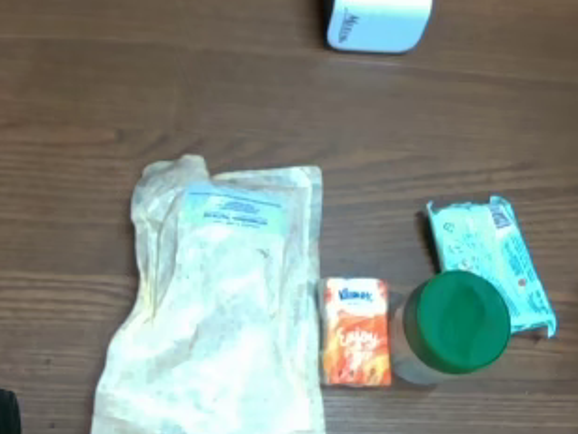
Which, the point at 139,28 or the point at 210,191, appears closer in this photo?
the point at 210,191

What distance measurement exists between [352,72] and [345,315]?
23.7cm

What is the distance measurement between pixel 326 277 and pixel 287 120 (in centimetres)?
14.1

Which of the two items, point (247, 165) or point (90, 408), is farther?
point (247, 165)

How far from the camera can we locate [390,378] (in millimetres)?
437

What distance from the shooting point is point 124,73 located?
51.3 centimetres

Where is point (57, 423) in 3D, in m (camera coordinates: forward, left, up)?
(0.407, 0.154, -0.137)

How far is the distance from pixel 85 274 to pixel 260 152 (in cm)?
17.0

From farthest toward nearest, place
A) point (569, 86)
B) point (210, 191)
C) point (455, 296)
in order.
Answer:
point (569, 86) → point (210, 191) → point (455, 296)

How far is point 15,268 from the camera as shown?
1.439ft

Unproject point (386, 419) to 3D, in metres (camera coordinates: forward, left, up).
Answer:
(0.448, -0.071, -0.148)

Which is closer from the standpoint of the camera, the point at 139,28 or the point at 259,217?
the point at 259,217

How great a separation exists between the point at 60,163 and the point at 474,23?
1.372 feet

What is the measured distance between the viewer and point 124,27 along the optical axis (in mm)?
530

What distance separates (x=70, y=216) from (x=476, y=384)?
336 mm

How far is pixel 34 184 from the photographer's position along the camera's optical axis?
464 mm

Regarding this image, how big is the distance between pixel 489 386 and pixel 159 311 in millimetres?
259

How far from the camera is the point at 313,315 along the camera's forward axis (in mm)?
448

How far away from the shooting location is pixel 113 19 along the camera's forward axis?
530mm

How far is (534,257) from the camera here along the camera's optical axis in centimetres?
52.0

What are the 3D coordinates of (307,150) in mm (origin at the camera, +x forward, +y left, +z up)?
(518, -16, 57)

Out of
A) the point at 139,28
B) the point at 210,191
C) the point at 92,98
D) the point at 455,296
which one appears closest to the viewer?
the point at 455,296

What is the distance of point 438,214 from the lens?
49.3cm
